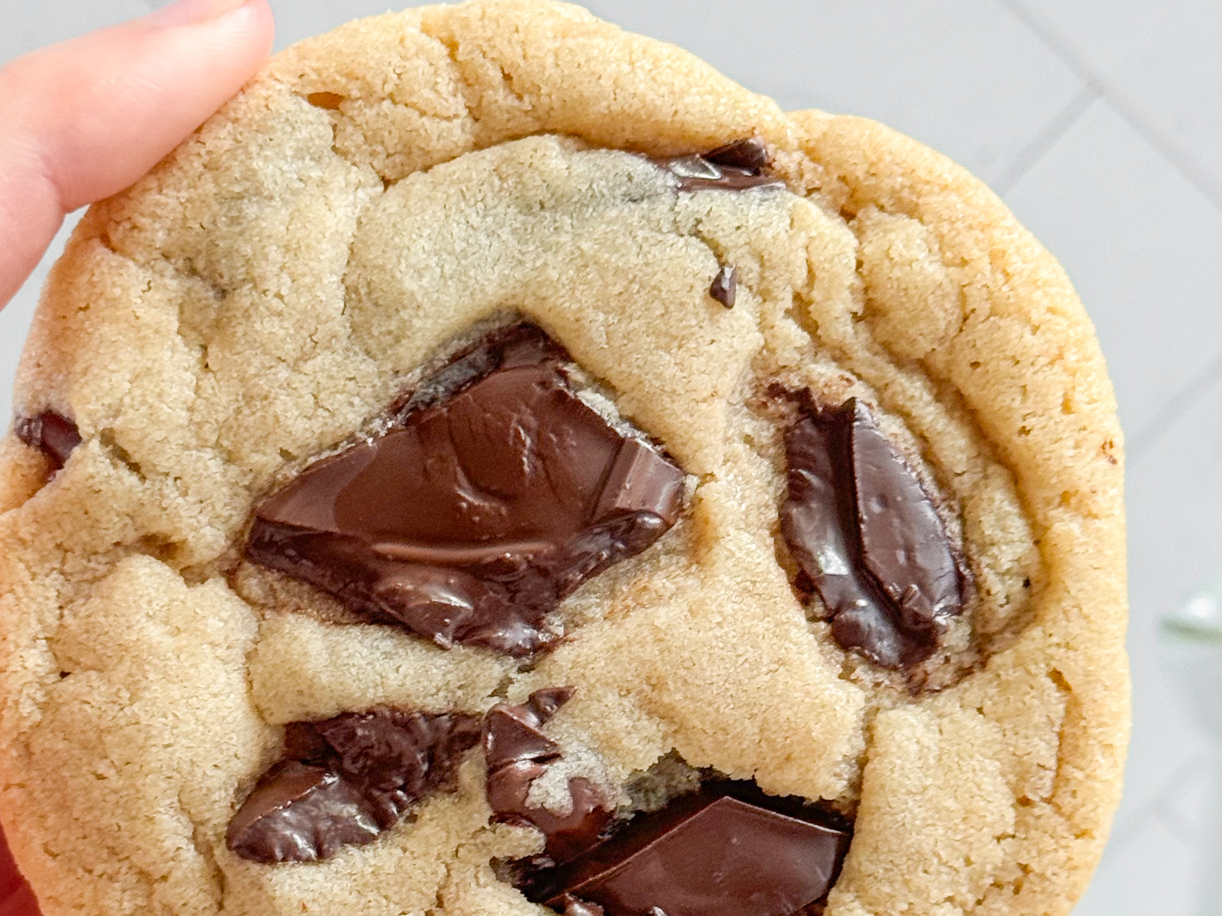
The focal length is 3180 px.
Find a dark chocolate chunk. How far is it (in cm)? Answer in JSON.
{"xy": [474, 502], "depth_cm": 23.9}
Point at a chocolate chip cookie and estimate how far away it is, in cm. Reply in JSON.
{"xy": [555, 610], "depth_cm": 24.2}
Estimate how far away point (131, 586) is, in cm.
24.4
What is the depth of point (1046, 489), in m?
0.243
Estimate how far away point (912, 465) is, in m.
0.244
